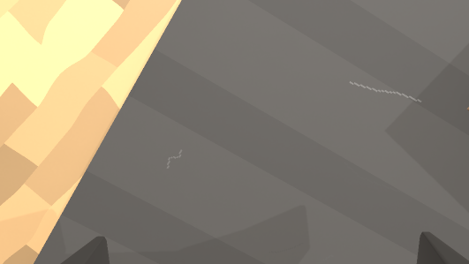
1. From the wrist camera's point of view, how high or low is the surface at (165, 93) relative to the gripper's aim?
3.4 cm up
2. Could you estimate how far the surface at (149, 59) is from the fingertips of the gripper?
approx. 7.6 cm
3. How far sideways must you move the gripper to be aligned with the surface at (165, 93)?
3.4 cm left
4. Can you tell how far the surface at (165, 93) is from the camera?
approx. 14.4 cm
